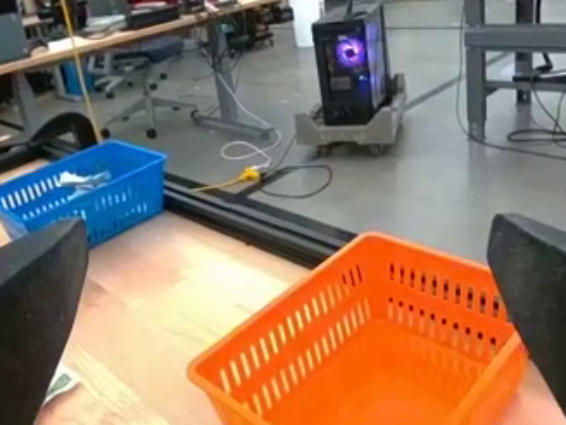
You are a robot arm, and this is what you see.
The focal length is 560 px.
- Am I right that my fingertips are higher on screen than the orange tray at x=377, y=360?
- Yes.
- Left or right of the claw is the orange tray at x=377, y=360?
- I'd say right.
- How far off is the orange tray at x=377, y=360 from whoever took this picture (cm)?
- 32.3 cm.
